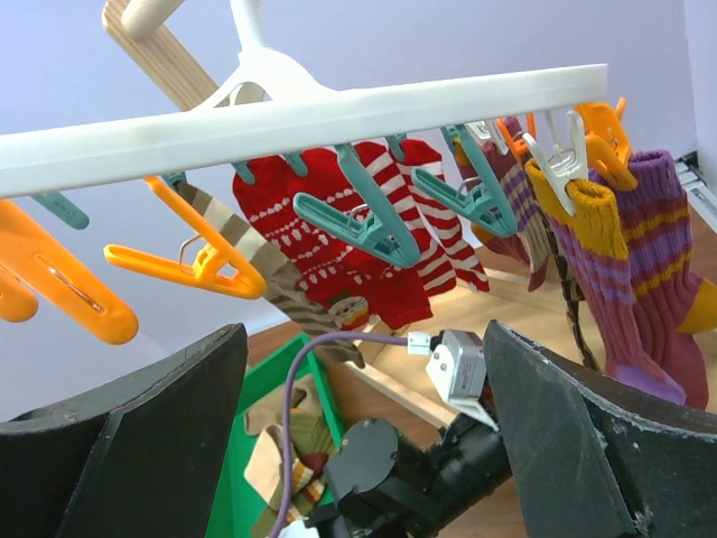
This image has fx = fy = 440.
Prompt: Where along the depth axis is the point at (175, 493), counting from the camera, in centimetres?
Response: 9.4cm

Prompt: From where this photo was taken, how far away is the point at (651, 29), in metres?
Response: 0.592m

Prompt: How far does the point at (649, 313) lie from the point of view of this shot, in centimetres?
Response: 31.9cm

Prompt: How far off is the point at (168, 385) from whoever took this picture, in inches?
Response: 3.6in

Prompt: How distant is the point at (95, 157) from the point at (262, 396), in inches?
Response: 29.3in

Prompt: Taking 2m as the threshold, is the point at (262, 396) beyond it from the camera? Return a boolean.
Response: False

